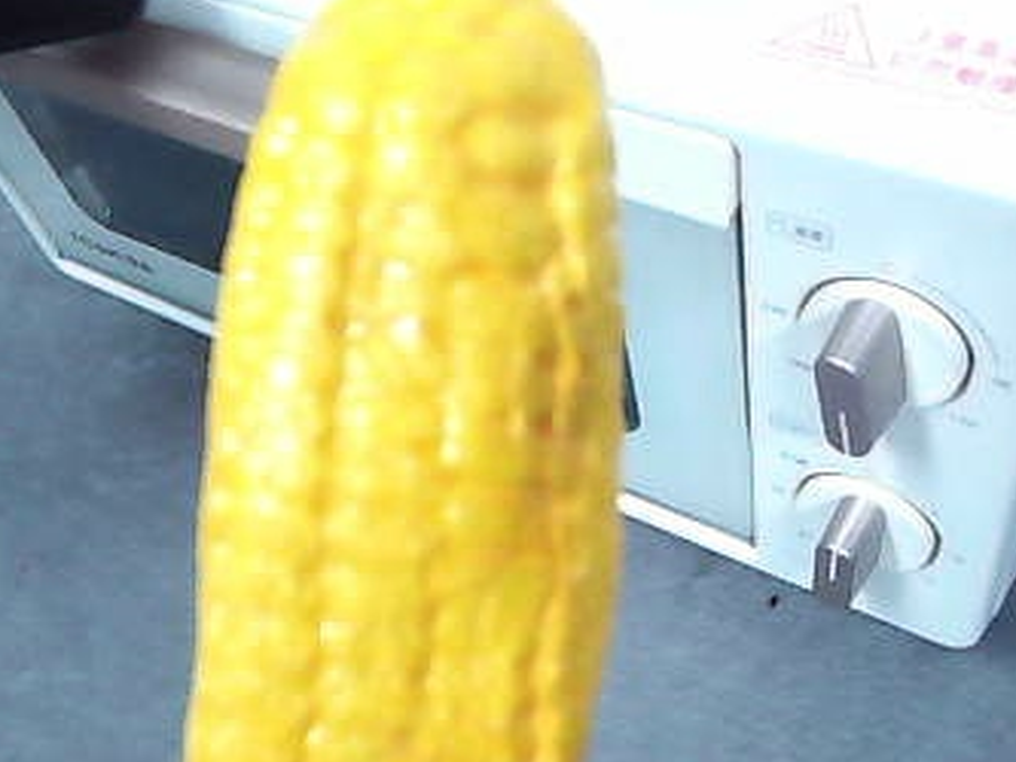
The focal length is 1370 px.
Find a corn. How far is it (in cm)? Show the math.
Pixel: (404, 574)
Opposite edges: (197, 606), (608, 637)
Size in the image = sqrt((608 - 197)^2 + (637 - 606)^2) = 412 px
Real size: about 3.2 cm
Depth = focal length * real size / size in the image = 1370 * 3.2 / 412 = 10.6 cm
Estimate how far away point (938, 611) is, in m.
0.37
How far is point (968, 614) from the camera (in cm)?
36.6
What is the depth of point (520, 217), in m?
0.10
